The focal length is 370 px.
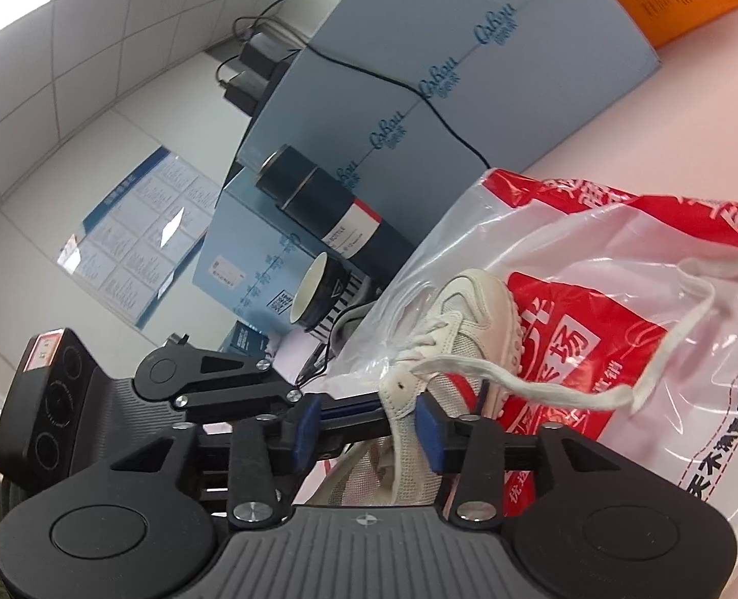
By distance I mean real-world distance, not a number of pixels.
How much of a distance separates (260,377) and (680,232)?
0.23m

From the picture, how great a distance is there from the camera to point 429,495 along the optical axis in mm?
162

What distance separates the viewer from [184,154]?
8.116 feet

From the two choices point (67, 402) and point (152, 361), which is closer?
point (67, 402)

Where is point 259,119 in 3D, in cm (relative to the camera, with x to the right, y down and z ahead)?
(-13.8, -23.0, 43.2)

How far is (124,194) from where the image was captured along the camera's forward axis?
2.14 m

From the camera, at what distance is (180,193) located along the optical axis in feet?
7.81

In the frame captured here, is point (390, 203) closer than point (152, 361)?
No

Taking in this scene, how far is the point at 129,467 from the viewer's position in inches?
2.54

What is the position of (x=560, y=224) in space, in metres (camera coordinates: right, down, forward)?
(0.136, -0.054, 0.243)

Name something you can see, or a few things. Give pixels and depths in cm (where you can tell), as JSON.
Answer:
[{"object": "dark vacuum bottle", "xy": [325, 210], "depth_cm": 41.2}, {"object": "paper cup", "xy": [320, 297], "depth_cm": 49.4}, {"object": "loose white lace", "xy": [556, 394]}]

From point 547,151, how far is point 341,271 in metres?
0.31

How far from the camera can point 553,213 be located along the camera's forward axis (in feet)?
0.87

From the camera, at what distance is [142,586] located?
3.2cm

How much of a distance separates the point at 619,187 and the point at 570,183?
4.2cm

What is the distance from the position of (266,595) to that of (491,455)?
0.06 metres

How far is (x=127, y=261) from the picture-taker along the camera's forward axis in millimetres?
2052

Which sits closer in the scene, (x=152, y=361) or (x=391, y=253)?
(x=152, y=361)
